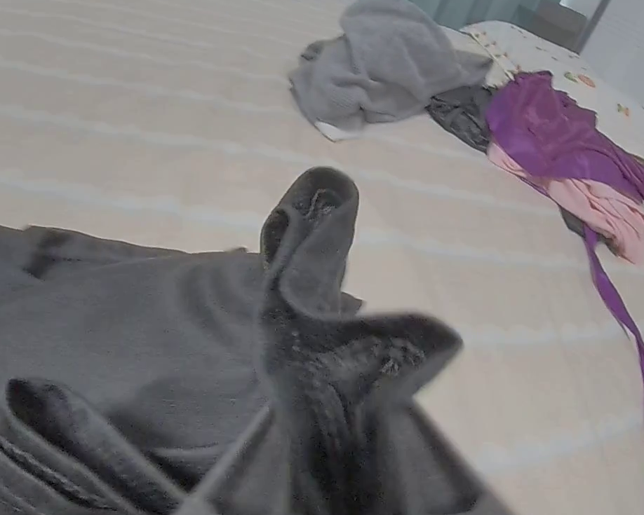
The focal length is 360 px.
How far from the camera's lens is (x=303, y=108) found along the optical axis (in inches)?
13.36

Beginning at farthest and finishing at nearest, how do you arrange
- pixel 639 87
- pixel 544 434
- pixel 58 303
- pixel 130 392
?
pixel 639 87 → pixel 544 434 → pixel 58 303 → pixel 130 392

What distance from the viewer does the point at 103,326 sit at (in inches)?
5.69

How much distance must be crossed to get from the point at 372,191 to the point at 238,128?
0.130m

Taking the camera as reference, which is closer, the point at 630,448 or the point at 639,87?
the point at 630,448

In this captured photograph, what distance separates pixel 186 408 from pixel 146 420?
1.6 centimetres

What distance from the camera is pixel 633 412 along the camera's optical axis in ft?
0.683

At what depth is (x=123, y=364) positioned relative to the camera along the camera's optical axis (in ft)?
0.444

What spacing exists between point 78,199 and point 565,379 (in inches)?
13.52

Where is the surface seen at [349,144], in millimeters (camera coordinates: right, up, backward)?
(25, 107, -335)

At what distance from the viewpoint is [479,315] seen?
23.7cm

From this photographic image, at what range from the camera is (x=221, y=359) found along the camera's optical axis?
0.146 metres

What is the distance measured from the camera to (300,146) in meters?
0.309

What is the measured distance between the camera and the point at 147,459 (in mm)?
121

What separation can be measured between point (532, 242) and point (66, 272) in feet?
1.174

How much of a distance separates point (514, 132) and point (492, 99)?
0.070 metres

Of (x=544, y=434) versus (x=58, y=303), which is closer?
(x=58, y=303)

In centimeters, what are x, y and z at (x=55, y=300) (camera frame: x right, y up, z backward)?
(-12.5, -2.4, -15.2)

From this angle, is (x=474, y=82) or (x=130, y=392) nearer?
(x=130, y=392)

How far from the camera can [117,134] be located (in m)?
0.257

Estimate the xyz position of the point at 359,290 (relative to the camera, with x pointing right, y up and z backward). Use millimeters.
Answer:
(23, -21, -227)

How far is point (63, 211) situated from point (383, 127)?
0.317 meters

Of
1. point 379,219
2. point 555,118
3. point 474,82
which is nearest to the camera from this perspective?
point 379,219
